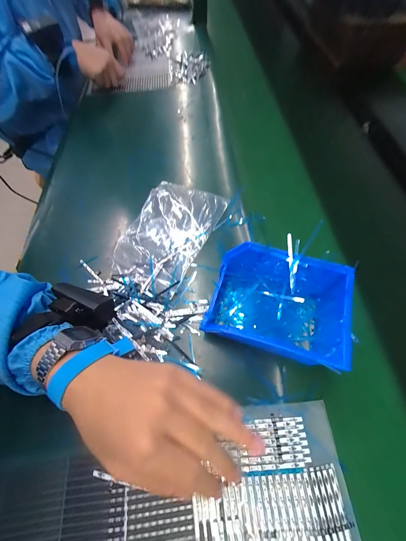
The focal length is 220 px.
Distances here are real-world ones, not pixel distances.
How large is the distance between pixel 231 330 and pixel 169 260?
0.158 m

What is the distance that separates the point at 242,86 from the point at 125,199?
66.6cm

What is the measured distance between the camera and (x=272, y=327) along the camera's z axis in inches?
10.13

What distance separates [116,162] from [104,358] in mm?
853

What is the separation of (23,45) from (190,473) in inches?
30.09

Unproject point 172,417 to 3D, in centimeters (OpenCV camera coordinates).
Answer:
(-2.2, 10.5, 15.7)

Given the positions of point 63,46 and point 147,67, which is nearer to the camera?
point 63,46

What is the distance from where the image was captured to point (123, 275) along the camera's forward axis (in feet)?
1.047

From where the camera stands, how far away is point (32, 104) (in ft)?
1.790

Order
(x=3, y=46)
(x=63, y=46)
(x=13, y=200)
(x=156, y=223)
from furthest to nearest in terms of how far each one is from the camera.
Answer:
(x=13, y=200) > (x=63, y=46) > (x=3, y=46) > (x=156, y=223)

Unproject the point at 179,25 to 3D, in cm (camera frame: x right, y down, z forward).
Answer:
(-8.6, -88.7, 79.6)

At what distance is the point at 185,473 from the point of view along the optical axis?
15.3cm

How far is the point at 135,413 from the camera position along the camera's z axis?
0.158 m

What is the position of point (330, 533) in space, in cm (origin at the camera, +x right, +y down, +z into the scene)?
(10.9, 22.6, 18.9)

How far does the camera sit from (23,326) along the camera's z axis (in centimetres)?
21.9

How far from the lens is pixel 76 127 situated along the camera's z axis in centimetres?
62.3

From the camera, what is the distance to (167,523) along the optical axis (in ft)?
0.648

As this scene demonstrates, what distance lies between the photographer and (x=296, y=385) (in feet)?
0.819

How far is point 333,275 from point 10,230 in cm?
190.8

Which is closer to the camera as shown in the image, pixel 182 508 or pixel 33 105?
pixel 182 508

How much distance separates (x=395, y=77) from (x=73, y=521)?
1.175m

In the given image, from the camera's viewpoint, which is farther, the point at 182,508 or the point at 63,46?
the point at 63,46

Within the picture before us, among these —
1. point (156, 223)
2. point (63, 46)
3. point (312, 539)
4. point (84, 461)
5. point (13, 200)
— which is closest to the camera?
point (312, 539)
